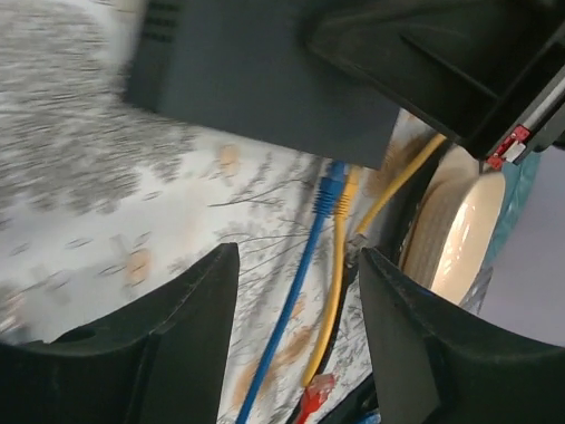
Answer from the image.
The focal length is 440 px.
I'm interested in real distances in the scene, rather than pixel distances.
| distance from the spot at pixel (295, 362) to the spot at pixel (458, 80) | 22.9 centimeters |
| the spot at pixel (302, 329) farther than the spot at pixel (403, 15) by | 14.8 centimeters |
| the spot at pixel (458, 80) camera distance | 18.1 centimeters |
